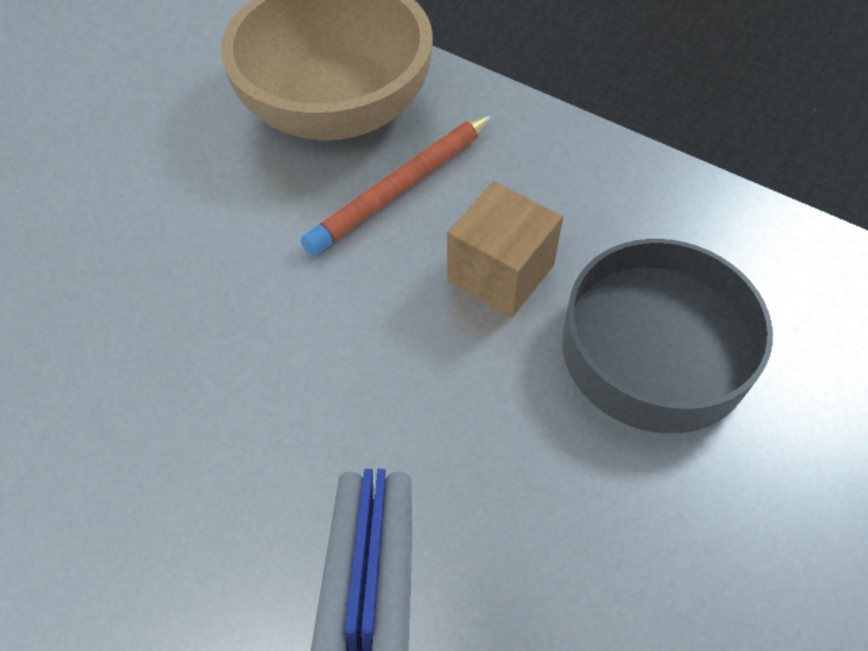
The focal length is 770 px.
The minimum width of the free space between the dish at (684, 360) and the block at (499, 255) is 1.5 centimeters.
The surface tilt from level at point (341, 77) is 0 degrees.
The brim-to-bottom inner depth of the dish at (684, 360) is 1.4 centimeters.
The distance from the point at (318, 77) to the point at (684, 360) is 20.0 centimeters.
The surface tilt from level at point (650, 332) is 0 degrees.
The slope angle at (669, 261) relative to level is 89 degrees.
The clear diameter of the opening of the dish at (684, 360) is 6.3 centimeters.
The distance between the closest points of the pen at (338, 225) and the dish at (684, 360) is 8.1 centimeters.
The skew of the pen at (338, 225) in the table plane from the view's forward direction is 48 degrees.
